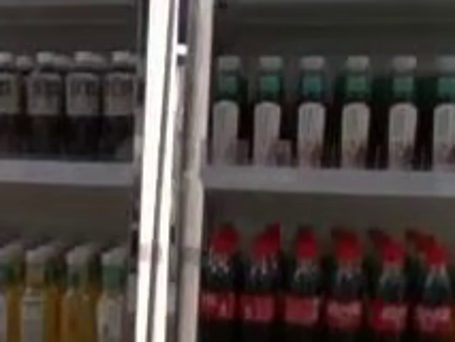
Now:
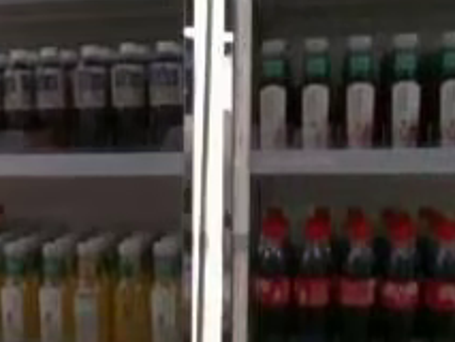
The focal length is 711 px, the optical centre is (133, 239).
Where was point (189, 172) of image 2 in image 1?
[138, 183]
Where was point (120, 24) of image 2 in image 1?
[76, 32]
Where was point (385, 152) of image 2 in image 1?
[334, 172]
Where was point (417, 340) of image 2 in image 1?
out of view
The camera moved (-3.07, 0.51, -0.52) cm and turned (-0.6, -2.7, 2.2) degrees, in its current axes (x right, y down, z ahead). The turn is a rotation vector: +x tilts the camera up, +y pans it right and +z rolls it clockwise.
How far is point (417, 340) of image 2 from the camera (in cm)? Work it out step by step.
Match in image 1: out of view, so can't triangulate
Depth ≈ 117.1 cm
